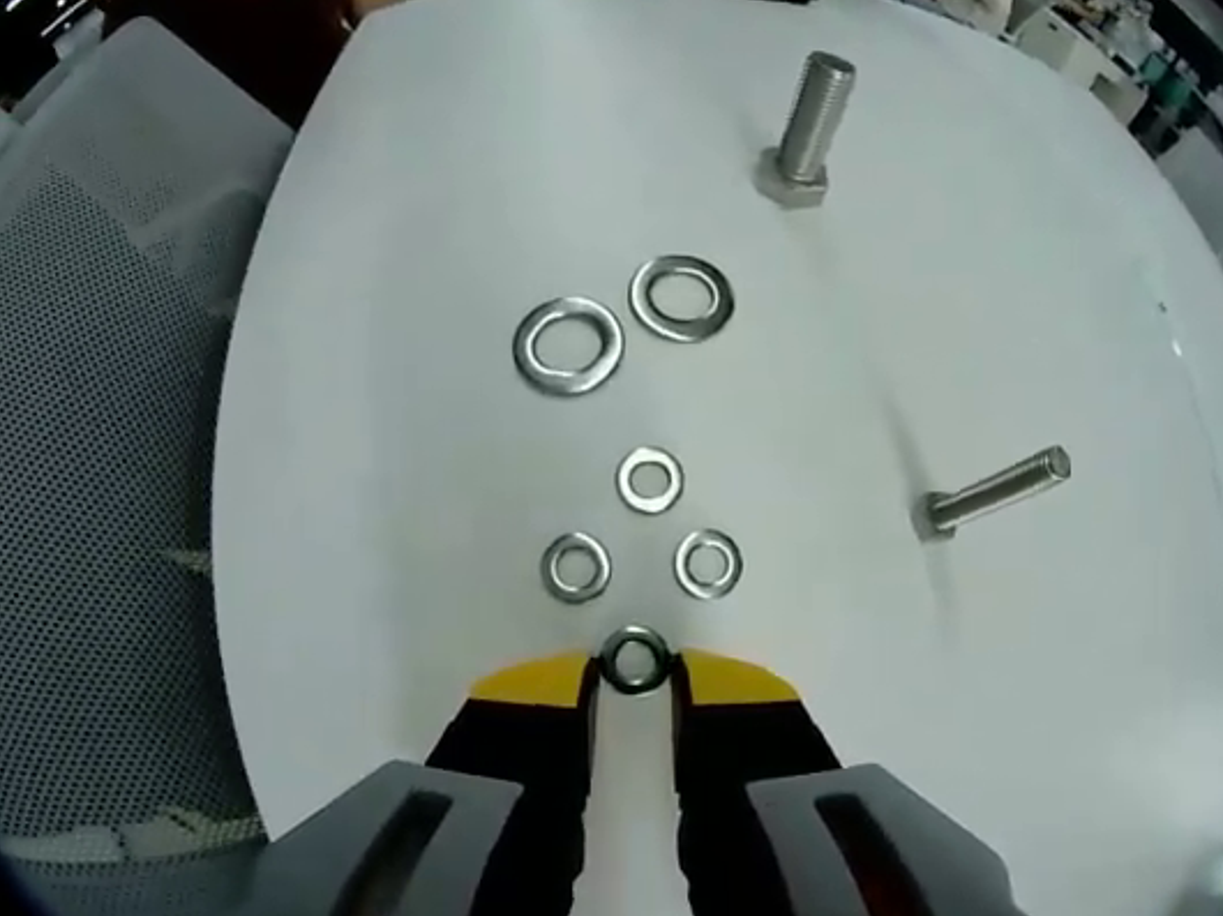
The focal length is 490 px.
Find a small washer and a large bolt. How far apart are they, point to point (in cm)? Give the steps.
Small washer: at (707, 538), depth ≈ 13.5 cm
Large bolt: at (792, 169), depth ≈ 16.7 cm
Gap in the image plane ≈ 14.6 cm
Depth gap = 16.7 − 13.5 = 3.2 cm
Straight-line distance = √(gap in the image plane² + depth gap²) = √(14.6² + 3.2²) = 14.9 cm
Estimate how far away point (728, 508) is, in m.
0.138
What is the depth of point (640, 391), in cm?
15.1
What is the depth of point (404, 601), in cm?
13.0
